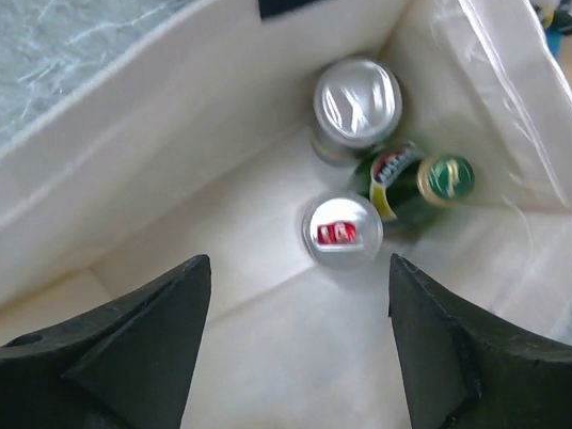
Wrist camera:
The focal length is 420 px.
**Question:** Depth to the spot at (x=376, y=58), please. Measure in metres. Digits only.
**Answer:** 0.289

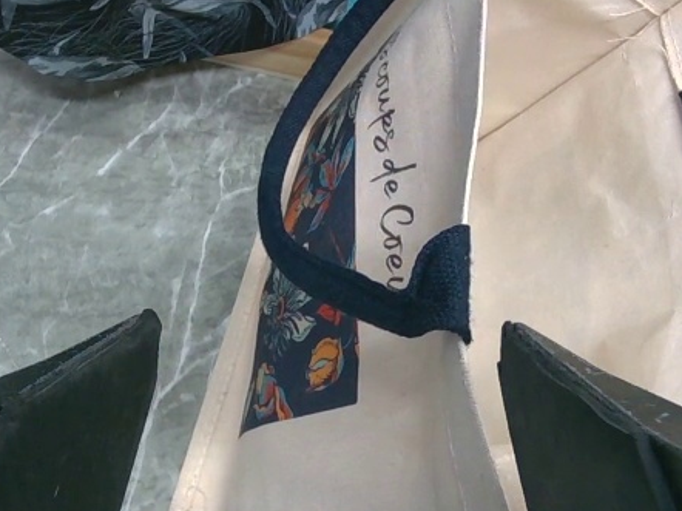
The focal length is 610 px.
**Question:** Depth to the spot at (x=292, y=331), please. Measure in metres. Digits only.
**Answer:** 0.303

